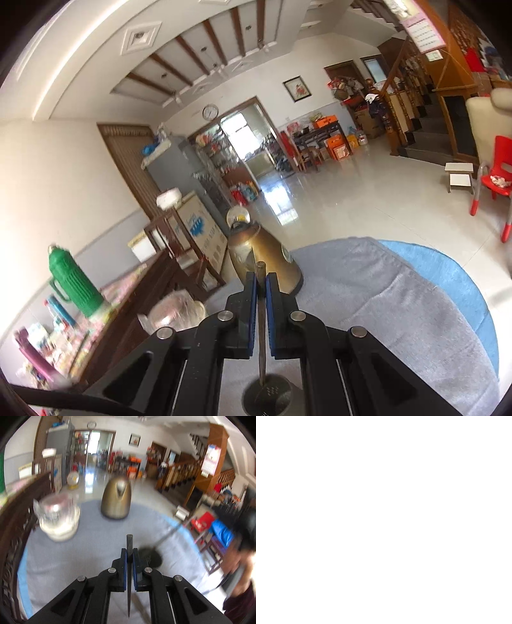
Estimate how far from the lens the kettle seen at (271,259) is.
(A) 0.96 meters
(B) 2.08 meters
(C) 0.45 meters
C
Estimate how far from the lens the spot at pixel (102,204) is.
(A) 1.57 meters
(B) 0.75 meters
A
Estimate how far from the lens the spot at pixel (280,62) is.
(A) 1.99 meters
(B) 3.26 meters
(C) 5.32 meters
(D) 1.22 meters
B
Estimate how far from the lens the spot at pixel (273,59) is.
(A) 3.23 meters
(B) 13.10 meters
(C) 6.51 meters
A
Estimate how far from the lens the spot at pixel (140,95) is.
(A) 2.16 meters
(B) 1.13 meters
A
